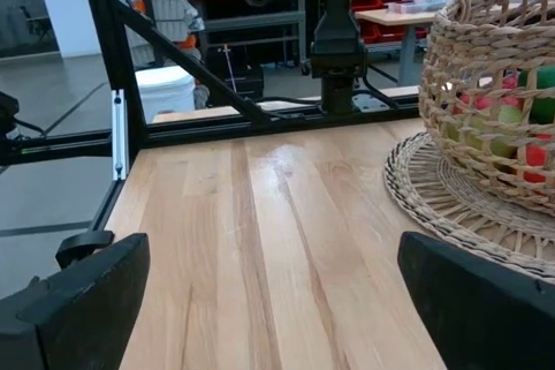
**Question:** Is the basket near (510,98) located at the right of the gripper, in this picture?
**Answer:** Yes.

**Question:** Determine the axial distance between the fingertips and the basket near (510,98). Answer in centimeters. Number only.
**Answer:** 22.2

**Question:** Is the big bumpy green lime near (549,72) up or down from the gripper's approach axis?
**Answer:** up

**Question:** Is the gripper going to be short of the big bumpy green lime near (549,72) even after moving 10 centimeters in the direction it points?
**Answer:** Yes.

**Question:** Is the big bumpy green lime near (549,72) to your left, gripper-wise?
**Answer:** No.

